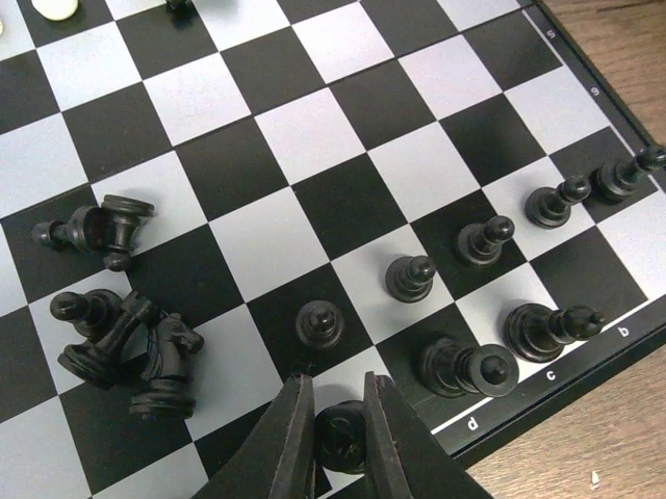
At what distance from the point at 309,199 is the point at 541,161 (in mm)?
91

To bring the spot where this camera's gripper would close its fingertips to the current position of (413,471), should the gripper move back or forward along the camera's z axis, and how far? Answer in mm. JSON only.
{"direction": "back", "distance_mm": 41}

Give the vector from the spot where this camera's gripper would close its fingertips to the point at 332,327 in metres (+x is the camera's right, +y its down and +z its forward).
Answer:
(-0.002, -0.013, 0.025)

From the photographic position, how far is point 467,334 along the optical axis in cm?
13.7

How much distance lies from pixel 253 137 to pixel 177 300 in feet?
0.213

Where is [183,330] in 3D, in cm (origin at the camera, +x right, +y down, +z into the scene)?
(-4.7, 2.4, 12.5)

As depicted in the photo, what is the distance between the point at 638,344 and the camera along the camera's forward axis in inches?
5.46

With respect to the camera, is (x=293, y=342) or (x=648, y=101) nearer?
(x=293, y=342)

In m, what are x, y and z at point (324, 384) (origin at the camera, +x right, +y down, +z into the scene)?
(-0.004, 0.042, 0.130)

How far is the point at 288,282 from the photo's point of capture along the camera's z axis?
5.43 inches

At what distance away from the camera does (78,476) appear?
119 mm

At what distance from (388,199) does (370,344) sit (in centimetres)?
5.2

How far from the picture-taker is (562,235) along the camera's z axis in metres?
0.148

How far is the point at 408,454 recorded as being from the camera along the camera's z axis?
0.191 feet

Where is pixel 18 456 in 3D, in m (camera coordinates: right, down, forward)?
(-0.095, 0.061, 0.120)

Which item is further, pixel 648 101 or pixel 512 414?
pixel 648 101

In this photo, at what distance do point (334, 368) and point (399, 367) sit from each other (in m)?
0.021

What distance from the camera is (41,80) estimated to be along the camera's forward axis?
154 millimetres

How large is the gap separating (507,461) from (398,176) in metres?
0.109

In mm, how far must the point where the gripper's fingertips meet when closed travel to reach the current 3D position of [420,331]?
50

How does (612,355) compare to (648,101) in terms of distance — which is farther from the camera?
(648,101)

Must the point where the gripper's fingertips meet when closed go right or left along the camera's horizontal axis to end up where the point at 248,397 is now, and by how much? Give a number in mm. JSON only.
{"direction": "left", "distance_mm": 28}

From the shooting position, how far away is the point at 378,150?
6.03 inches

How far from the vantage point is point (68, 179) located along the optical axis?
0.144 metres

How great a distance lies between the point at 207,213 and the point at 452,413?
10.6cm
